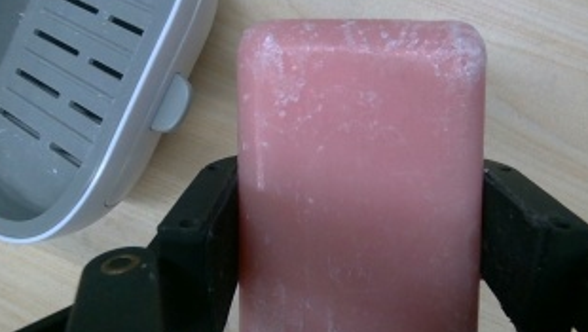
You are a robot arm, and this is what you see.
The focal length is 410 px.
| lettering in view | N |
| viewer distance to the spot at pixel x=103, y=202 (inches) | 5.4 |
